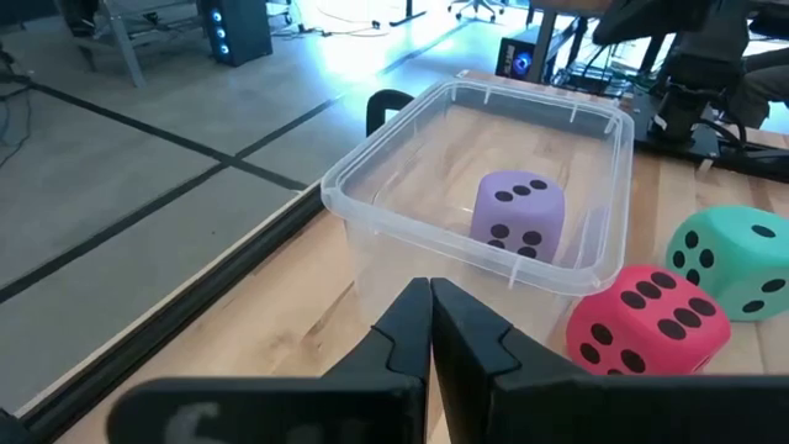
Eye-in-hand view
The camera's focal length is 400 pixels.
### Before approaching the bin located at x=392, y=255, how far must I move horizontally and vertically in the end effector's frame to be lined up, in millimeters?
left: 13 millimeters / down: 53 millimeters

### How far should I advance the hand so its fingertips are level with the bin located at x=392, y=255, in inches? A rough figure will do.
roughly 6 inches

